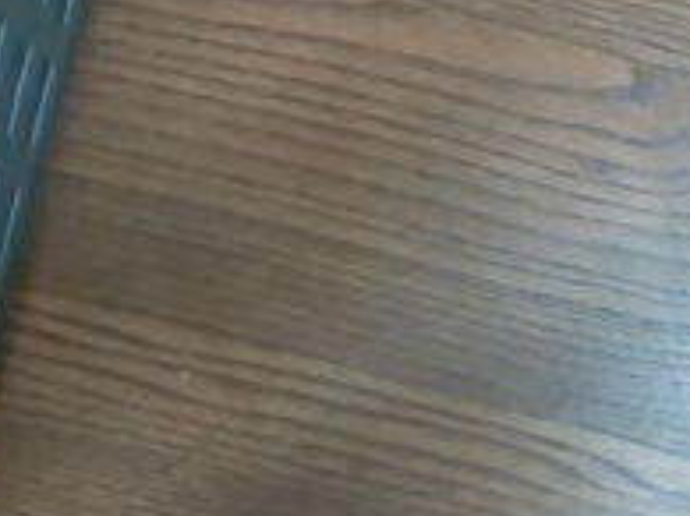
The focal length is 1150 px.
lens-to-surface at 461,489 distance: 37.6 centimeters
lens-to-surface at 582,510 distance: 37.0 centimeters
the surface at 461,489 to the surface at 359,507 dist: 3.4 centimeters
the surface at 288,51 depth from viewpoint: 39.5 centimeters
